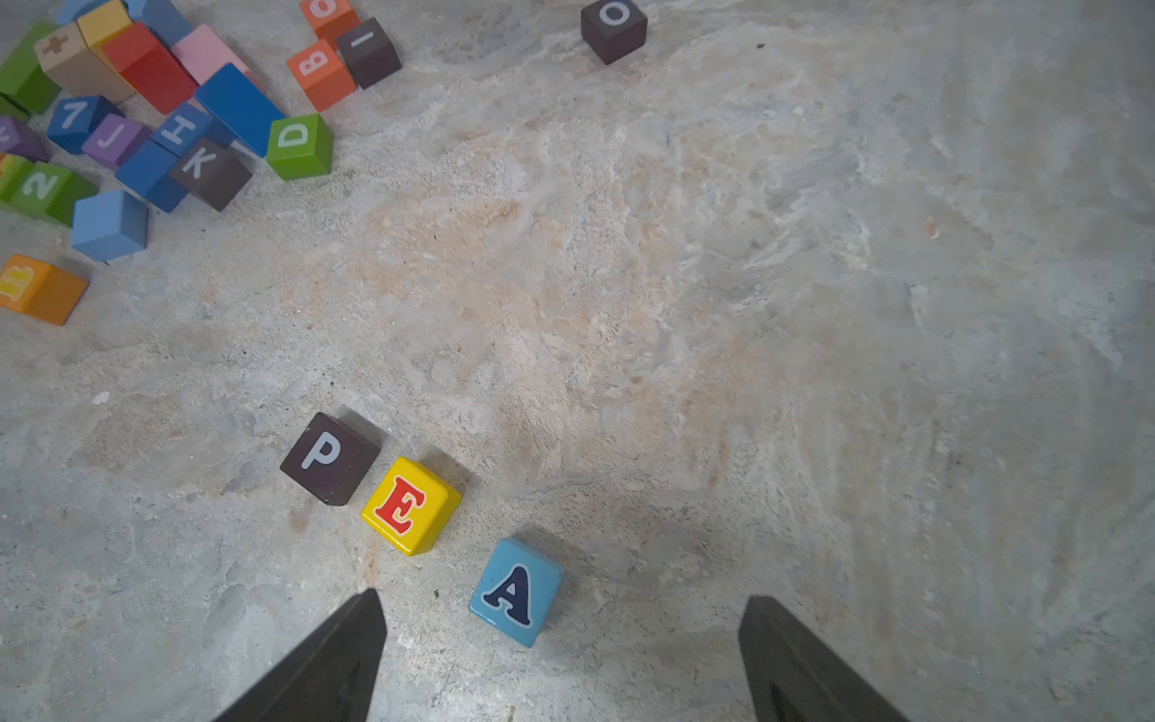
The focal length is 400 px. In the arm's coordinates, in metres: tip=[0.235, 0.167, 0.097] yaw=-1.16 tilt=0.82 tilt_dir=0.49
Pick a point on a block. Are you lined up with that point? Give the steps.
Block: pixel (518, 591)
Where the gripper would land if lowered vertically: (580, 580)
Gap right in the picture ≈ -0.023 m
Gap up in the picture ≈ -0.003 m
Picture right, in the arm's axes = (cos(yaw), sin(yaw)) = (cos(-1.16), sin(-1.16)) = (0.399, -0.917)
Picture up, in the arm's axes = (-sin(yaw), cos(yaw)) = (0.917, 0.399)
Move = gap right × picture right + gap up × picture up = -0.023 × (0.399, -0.917) + (-0.003) × (0.917, 0.399) = (-0.012, 0.020) m
Target = tip + move = (0.235, 0.167) + (-0.012, 0.020) = (0.223, 0.187) m
Length of the move = √((-0.012)² + 0.020²) = 0.023 m
Lined up (within 0.02 m)? 0.023 ≥ 0.02, so no
